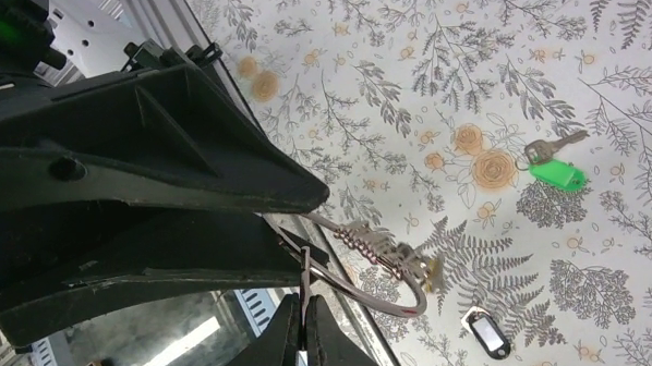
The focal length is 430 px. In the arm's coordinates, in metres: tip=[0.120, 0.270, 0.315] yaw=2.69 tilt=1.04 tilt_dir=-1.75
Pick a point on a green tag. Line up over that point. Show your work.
Green tag: at (554, 172)
Going straight down, the gripper lands at: (439, 292)
Gap right in the image ≈ 0.107 m
Gap up in the image ≈ 0.109 m
Image right, in the arm's axes = (cos(yaw), sin(yaw)) = (cos(2.69), sin(2.69)) = (-0.900, 0.436)
Image up, in the arm's axes = (-sin(yaw), cos(yaw)) = (-0.436, -0.900)
Move = gap right × image right + gap up × image up = 0.107 × (-0.900, 0.436) + 0.109 × (-0.436, -0.900) = (-0.144, -0.051) m
Goal = tip + move = (0.120, 0.270) + (-0.144, -0.051) = (-0.024, 0.219) m
Distance to move = √((-0.144)² + (-0.051)²) = 0.153 m
Lined up before moving (within 0.02 m)? 0.153 ≥ 0.02, so no
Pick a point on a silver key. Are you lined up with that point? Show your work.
Silver key: at (539, 153)
Going straight down, the gripper lands at: (439, 292)
Gap right in the image ≈ 0.096 m
Gap up in the image ≈ 0.130 m
Image right, in the arm's axes = (cos(yaw), sin(yaw)) = (cos(2.69), sin(2.69)) = (-0.900, 0.436)
Image up, in the arm's axes = (-sin(yaw), cos(yaw)) = (-0.436, -0.900)
Move = gap right × image right + gap up × image up = 0.096 × (-0.900, 0.436) + 0.130 × (-0.436, -0.900) = (-0.143, -0.075) m
Goal = tip + move = (0.120, 0.270) + (-0.143, -0.075) = (-0.023, 0.195) m
Distance to move = √((-0.143)² + (-0.075)²) = 0.161 m
Lined up (within 0.02 m)? 0.161 ≥ 0.02, so no
